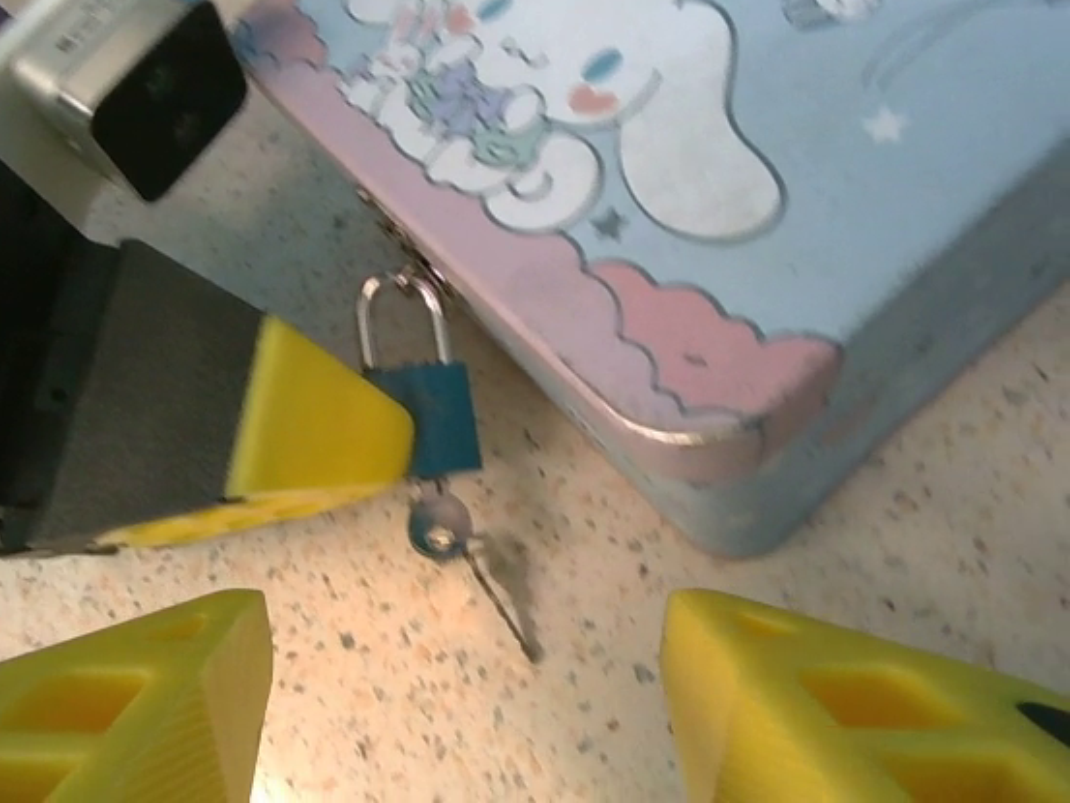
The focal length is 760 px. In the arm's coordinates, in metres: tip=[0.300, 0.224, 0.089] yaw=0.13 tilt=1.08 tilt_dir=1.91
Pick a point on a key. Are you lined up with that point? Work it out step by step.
Key: pixel (440, 521)
Spot straight below the gripper: (602, 710)
Error right in the picture ≈ -0.026 m
Error up in the picture ≈ 0.036 m
Picture right, in the arm's axes = (cos(yaw), sin(yaw)) = (cos(0.13), sin(0.13)) = (0.992, 0.130)
Picture up, in the arm's axes = (-sin(yaw), cos(yaw)) = (-0.130, 0.992)
Move = error right × picture right + error up × picture up = -0.026 × (0.992, 0.130) + 0.036 × (-0.130, 0.992) = (-0.030, 0.032) m
Target = tip + move = (0.300, 0.224) + (-0.030, 0.032) = (0.270, 0.256) m
Distance to move = √((-0.030)² + 0.032²) = 0.044 m
Lined up (within 0.02 m)? 0.044 ≥ 0.02, so no
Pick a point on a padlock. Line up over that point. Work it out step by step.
Padlock: pixel (436, 416)
Spot straight below the gripper: (602, 710)
Error right in the picture ≈ -0.021 m
Error up in the picture ≈ 0.053 m
Picture right, in the arm's axes = (cos(yaw), sin(yaw)) = (cos(0.13), sin(0.13)) = (0.992, 0.130)
Picture up, in the arm's axes = (-sin(yaw), cos(yaw)) = (-0.130, 0.992)
Move = error right × picture right + error up × picture up = -0.021 × (0.992, 0.130) + 0.053 × (-0.130, 0.992) = (-0.028, 0.050) m
Target = tip + move = (0.300, 0.224) + (-0.028, 0.050) = (0.272, 0.274) m
Distance to move = √((-0.028)² + 0.050²) = 0.057 m
Lined up already (within 0.02 m)? 0.057 ≥ 0.02, so no
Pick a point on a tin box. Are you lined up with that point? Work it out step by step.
Tin box: pixel (761, 165)
Spot straight below the gripper: (602, 710)
Error right in the picture ≈ 0.049 m
Error up in the picture ≈ 0.064 m
Picture right, in the arm's axes = (cos(yaw), sin(yaw)) = (cos(0.13), sin(0.13)) = (0.992, 0.130)
Picture up, in the arm's axes = (-sin(yaw), cos(yaw)) = (-0.130, 0.992)
Move = error right × picture right + error up × picture up = 0.049 × (0.992, 0.130) + 0.064 × (-0.130, 0.992) = (0.040, 0.070) m
Target = tip + move = (0.300, 0.224) + (0.040, 0.070) = (0.340, 0.294) m
Distance to move = √(0.040² + 0.070²) = 0.081 m
Lined up (within 0.02 m)? 0.081 ≥ 0.02, so no
